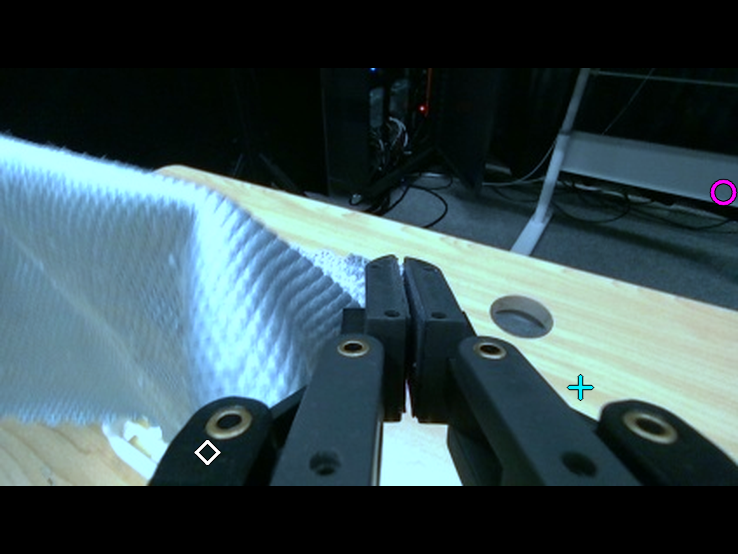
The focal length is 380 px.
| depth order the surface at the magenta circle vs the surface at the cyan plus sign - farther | The surface at the magenta circle. |
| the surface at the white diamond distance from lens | 51 mm. |
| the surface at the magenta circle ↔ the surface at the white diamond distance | 1588 mm. |
